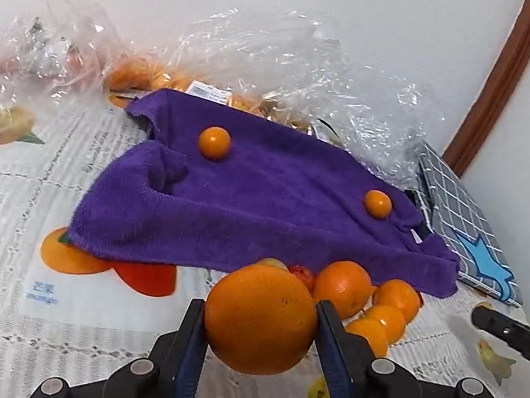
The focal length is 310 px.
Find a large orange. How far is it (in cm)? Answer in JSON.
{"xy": [259, 310], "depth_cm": 10.4}
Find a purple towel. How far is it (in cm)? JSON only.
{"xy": [284, 196], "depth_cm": 30.2}
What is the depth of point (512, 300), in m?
0.374
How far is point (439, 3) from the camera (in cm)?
43.6
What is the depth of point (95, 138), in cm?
24.5
